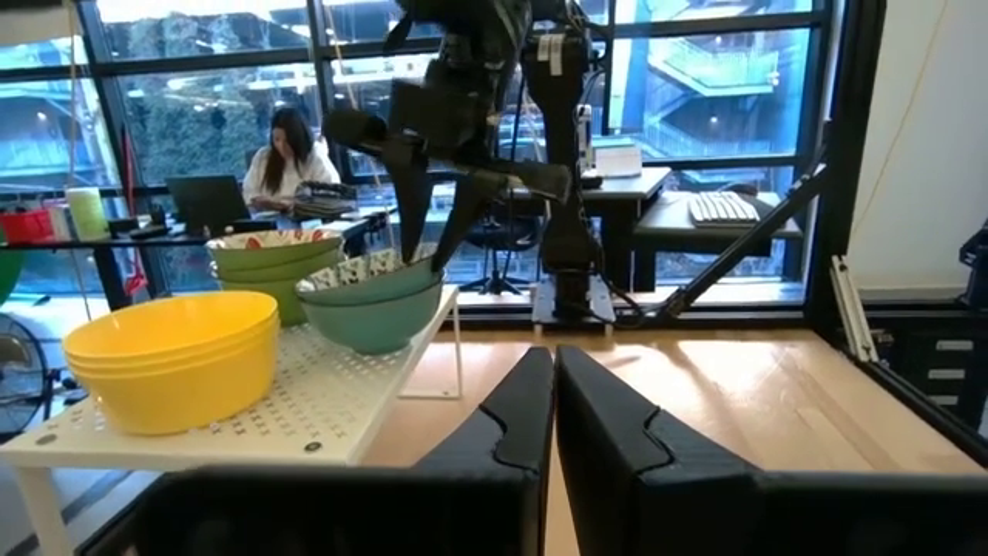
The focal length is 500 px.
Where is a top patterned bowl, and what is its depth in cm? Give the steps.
Location: (255, 249)
Edges: (212, 256), (341, 238)
Size in the image = √((341 − 212)² + (256 − 238)²) = 130 px
Real size ≈ 10.7 cm
Depth = focal length × real size / size in the image = 500 × 10.7 / 130 = 41.2 cm
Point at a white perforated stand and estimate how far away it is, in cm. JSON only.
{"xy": [311, 425], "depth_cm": 30.1}
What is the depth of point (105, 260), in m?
2.452
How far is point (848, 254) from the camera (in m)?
0.702
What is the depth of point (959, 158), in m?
2.419
